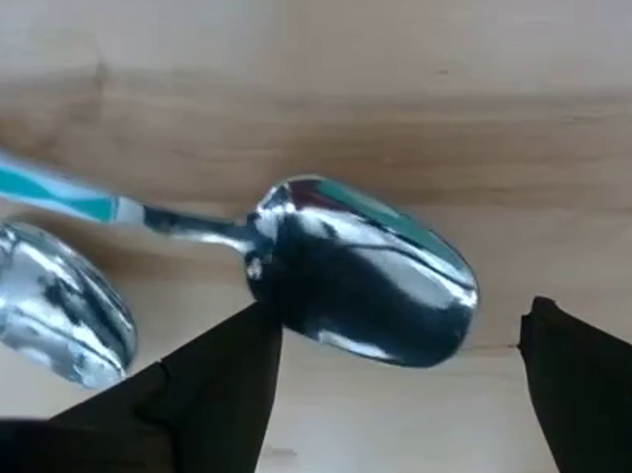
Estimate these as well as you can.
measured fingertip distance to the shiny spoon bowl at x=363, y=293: 1 centimeter
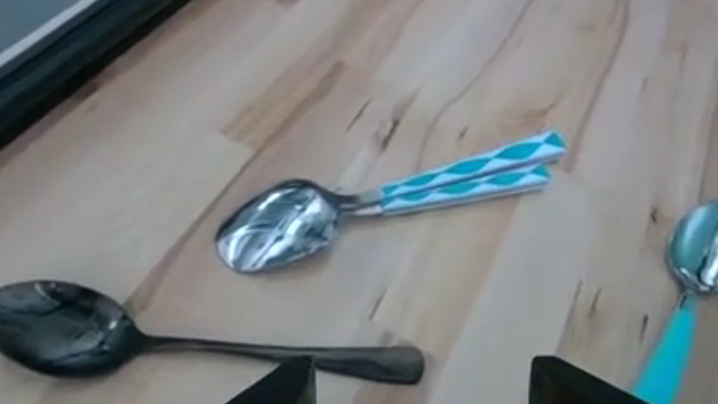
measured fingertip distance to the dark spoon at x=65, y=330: 17 centimeters
